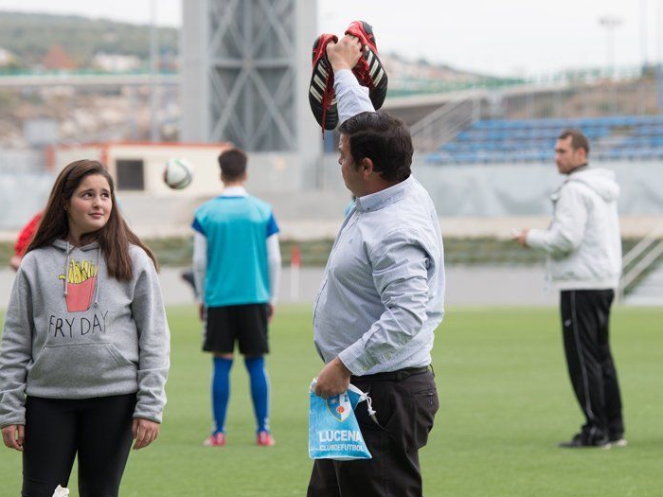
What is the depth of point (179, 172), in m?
16.740
